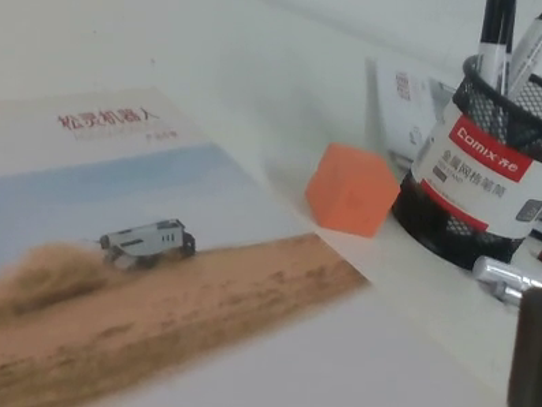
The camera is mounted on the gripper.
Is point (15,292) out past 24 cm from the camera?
yep
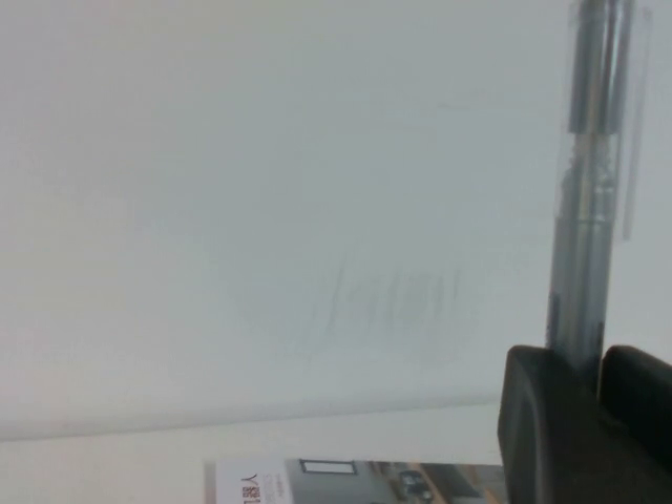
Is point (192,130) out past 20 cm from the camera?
yep
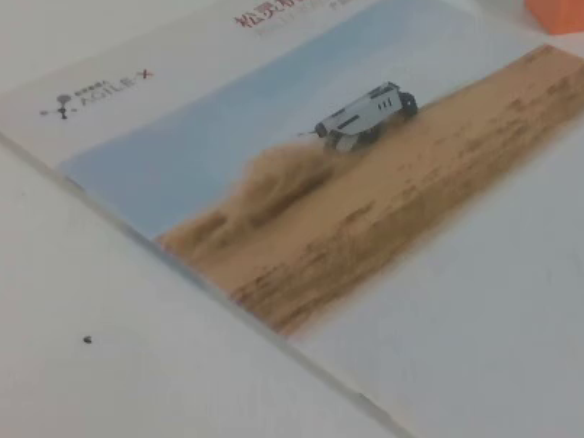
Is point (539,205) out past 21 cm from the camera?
yep
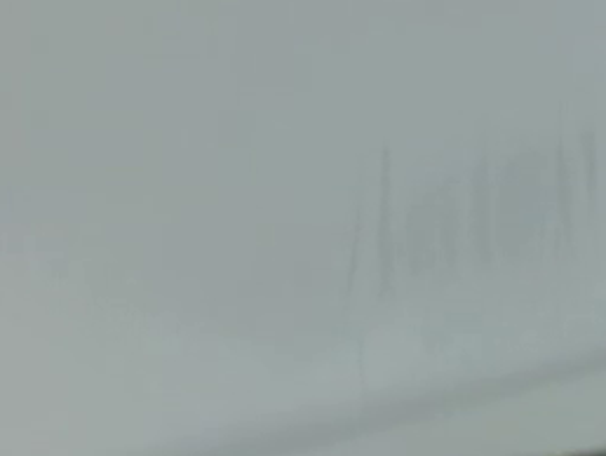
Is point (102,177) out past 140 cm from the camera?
nope
